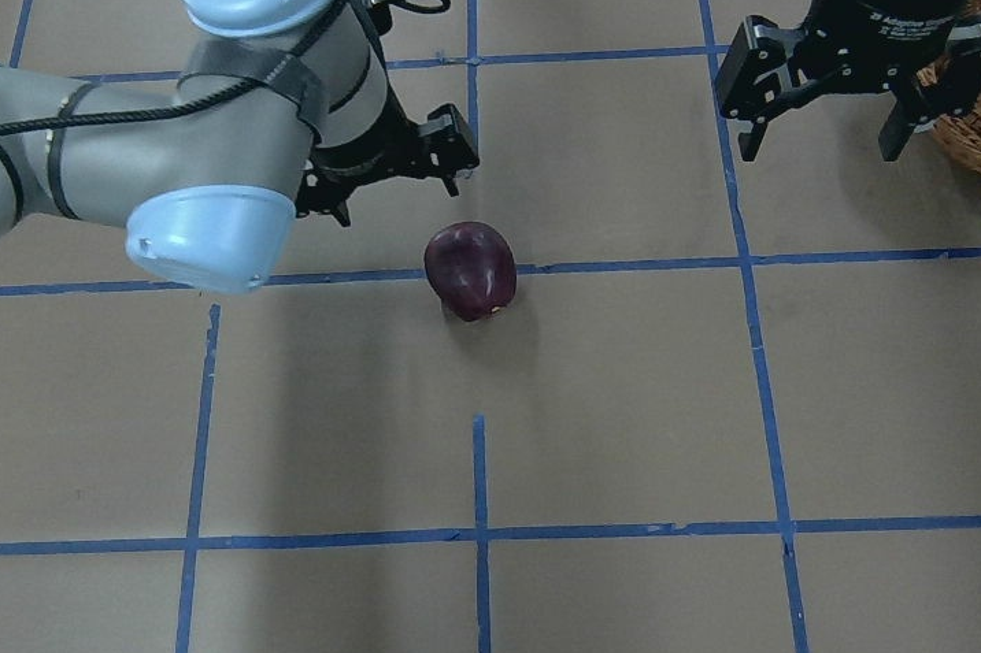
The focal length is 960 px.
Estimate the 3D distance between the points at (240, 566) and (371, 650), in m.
0.130
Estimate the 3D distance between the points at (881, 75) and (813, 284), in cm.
35.0
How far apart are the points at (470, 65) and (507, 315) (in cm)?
28.3
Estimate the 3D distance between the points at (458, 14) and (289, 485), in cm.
51.9
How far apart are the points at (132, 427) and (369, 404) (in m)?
0.209
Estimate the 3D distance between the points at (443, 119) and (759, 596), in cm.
44.5
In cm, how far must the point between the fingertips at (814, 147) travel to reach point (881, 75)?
8.9
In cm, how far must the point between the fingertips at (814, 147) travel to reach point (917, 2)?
16.0
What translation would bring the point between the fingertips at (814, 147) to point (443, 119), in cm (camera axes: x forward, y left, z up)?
5.2, 24.4, 2.7
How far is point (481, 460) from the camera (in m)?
0.808
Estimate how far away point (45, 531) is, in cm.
80.3
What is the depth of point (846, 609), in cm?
74.6
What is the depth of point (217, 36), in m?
0.490
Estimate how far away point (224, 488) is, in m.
0.811
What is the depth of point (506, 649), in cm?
74.6
